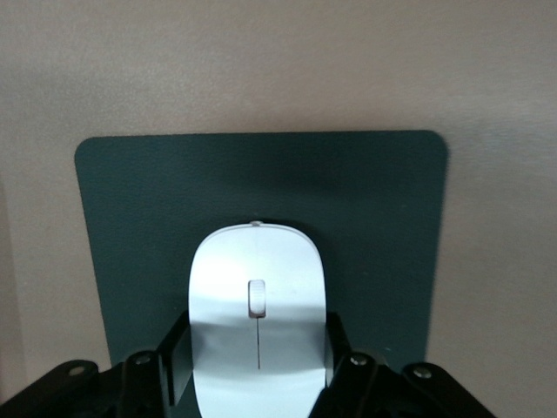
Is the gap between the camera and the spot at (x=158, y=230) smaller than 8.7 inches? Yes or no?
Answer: yes
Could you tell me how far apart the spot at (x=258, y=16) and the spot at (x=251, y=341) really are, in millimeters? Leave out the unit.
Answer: 132
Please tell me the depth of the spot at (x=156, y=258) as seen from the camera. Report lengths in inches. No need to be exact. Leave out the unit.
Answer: 6
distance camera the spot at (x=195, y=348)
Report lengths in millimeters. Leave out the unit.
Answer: 142
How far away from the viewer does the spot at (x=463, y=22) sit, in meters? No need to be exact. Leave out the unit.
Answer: 0.13
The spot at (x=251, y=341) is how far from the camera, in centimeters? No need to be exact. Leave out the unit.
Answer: 14
